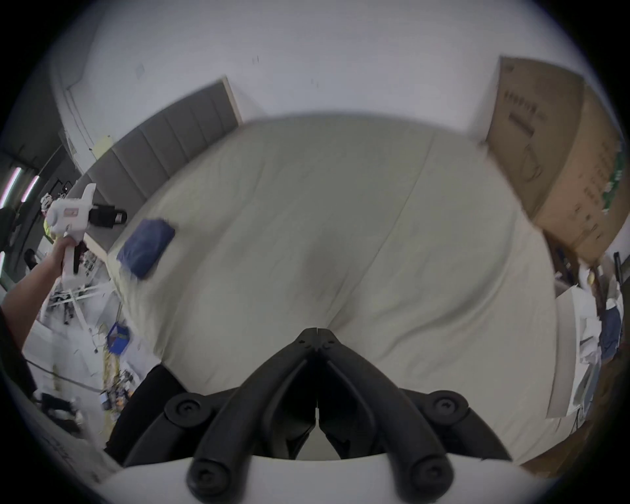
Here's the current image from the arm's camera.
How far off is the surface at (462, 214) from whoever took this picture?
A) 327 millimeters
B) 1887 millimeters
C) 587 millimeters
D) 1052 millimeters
A)

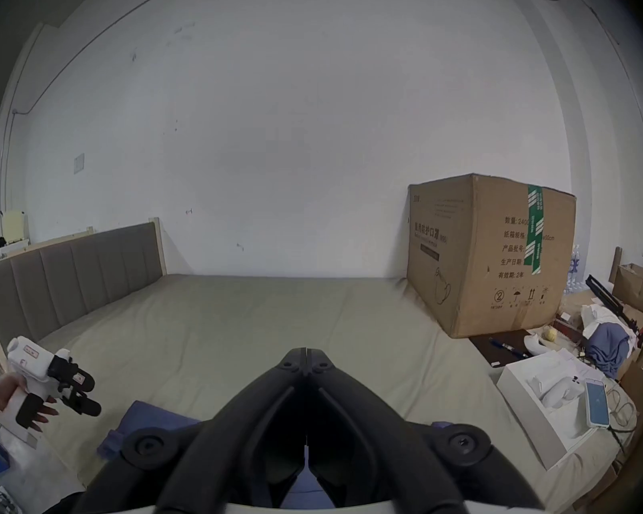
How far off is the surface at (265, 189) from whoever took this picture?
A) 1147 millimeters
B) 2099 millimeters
A)

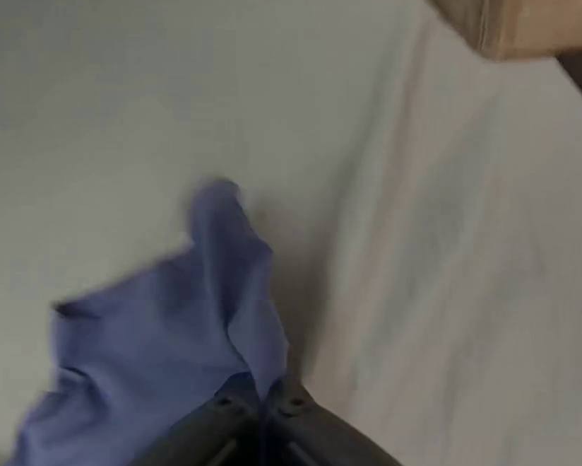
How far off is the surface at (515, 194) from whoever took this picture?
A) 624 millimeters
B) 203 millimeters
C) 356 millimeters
B)

